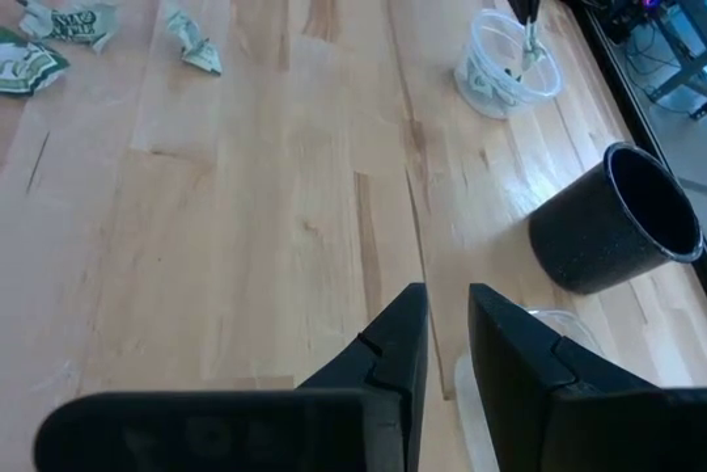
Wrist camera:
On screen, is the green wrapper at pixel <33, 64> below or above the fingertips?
Above.
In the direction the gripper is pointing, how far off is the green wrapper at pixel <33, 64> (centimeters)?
12.9 centimeters.
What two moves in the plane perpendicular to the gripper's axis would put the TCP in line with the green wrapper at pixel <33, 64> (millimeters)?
Left by 200 millimeters; up by 61 millimeters.
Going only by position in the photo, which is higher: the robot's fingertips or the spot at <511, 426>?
The robot's fingertips.
